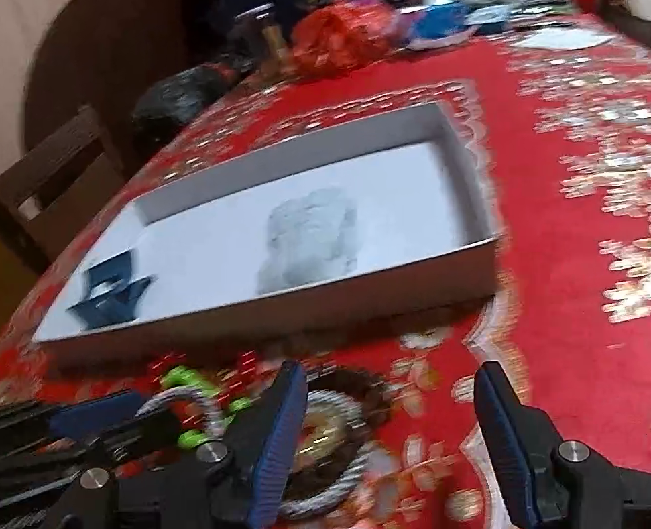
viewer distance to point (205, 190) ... 41 cm
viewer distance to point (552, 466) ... 7 cm
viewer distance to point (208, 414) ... 18 cm
